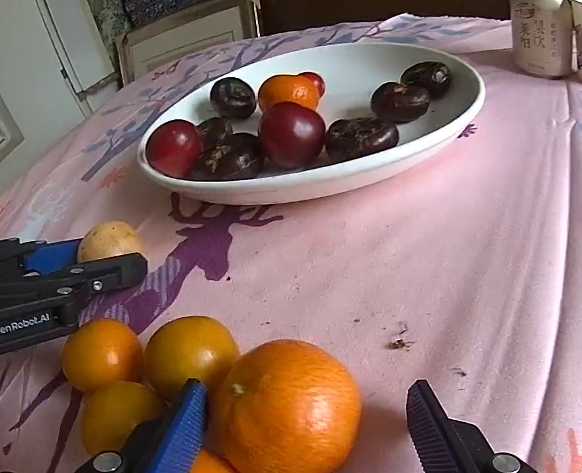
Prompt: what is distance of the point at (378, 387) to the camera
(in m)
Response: 0.128 m

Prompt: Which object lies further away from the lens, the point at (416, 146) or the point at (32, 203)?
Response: the point at (32, 203)

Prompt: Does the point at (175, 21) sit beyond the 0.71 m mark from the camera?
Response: yes

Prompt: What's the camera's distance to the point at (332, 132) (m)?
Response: 0.214 m

